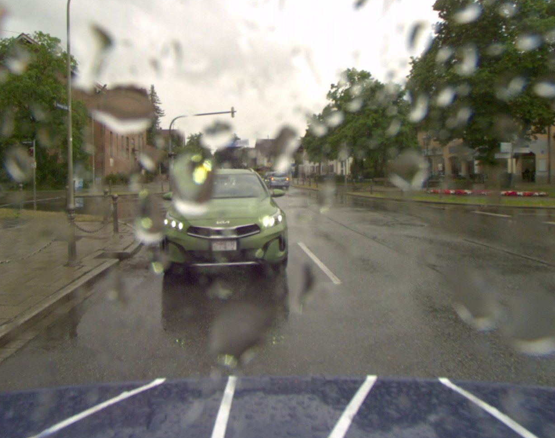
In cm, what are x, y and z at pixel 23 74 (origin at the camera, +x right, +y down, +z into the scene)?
(-1840, -1038, 2673)

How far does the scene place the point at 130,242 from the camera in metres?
8.69

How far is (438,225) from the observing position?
11.8 meters

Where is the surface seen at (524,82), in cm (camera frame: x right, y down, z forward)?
(1475, -838, 2587)

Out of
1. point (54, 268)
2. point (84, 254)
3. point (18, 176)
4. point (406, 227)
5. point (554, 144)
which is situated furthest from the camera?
point (554, 144)

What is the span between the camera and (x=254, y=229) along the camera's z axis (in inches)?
214

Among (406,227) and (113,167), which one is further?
(113,167)

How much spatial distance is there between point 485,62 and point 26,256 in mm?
25323

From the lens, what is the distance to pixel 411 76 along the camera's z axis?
25779 millimetres

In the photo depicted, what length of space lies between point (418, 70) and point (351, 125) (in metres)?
16.6

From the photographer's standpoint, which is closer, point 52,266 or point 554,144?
point 52,266

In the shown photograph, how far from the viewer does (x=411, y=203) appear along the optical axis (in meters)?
20.9

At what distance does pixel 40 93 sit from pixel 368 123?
2880 centimetres

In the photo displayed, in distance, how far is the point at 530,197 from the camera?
21841mm

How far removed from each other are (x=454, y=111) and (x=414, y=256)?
1878cm

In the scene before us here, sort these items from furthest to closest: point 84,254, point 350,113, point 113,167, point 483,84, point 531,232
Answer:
point 350,113 → point 113,167 → point 531,232 → point 483,84 → point 84,254

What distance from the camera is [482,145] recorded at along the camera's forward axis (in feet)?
86.2

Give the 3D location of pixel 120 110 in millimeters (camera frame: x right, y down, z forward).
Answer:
(-19341, -13229, 47123)

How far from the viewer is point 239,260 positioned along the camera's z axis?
5249 mm

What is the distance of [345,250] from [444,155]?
4296 cm

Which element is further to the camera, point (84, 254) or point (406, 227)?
point (406, 227)

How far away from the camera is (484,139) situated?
28022 mm

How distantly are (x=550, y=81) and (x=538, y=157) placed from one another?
42.0ft
